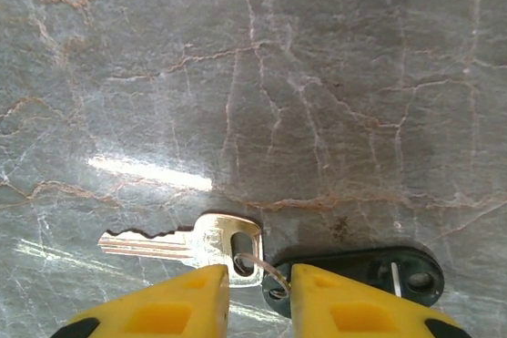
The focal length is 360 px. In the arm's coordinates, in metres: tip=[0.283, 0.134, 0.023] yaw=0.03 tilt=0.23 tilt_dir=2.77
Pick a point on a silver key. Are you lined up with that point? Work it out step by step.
Silver key: at (192, 240)
Going straight down, the gripper lands at: (267, 258)
Error right in the picture ≈ -0.023 m
Error up in the picture ≈ 0.004 m
Picture right, in the arm's axes = (cos(yaw), sin(yaw)) = (cos(0.03), sin(0.03)) = (1.000, 0.030)
Picture up, in the arm's axes = (-sin(yaw), cos(yaw)) = (-0.030, 1.000)
Move = error right * picture right + error up * picture up = -0.023 * (1.000, 0.030) + 0.004 * (-0.030, 1.000) = (-0.023, 0.003) m
New position = tip + move = (0.283, 0.134) + (-0.023, 0.003) = (0.260, 0.137) m
Length of the move = sqrt((-0.023)^2 + 0.003^2) = 0.023 m
Lined up (within 0.02 m)? 0.023 >= 0.02, so no
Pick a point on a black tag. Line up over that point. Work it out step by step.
Black tag: at (365, 270)
Going straight down, the gripper lands at: (267, 258)
Error right in the picture ≈ 0.027 m
Error up in the picture ≈ 0.001 m
Picture right, in the arm's axes = (cos(yaw), sin(yaw)) = (cos(0.03), sin(0.03)) = (1.000, 0.030)
Picture up, in the arm's axes = (-sin(yaw), cos(yaw)) = (-0.030, 1.000)
Move = error right * picture right + error up * picture up = 0.027 * (1.000, 0.030) + 0.001 * (-0.030, 1.000) = (0.027, 0.002) m
New position = tip + move = (0.283, 0.134) + (0.027, 0.002) = (0.310, 0.136) m
Length of the move = sqrt(0.027^2 + 0.002^2) = 0.027 m
Already lined up (within 0.02 m)? 0.027 >= 0.02, so no
